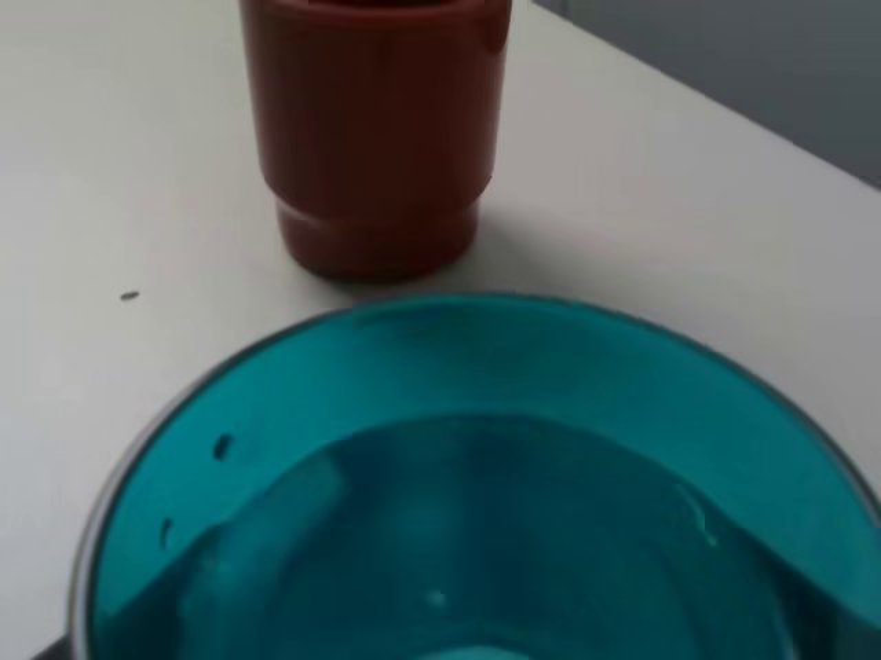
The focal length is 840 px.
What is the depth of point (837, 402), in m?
0.248
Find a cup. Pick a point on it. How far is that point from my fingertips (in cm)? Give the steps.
Where the fingertips would meet: pixel (460, 541), depth ≈ 12.0 cm
Cup: pixel (375, 92), depth ≈ 22.6 cm
Forward = object depth - fingertip depth = 22.6 - 12.0 = 10.6 cm
Right of the fingertips ≈ -2.1 cm
Down from the fingertips ≈ -9.5 cm
Total distance = √(forward² + right² + down²) = √(10.6² + (-2.1)² + (-9.5)²) = 14.4 cm
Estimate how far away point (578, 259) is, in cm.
29.2
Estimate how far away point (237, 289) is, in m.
0.270
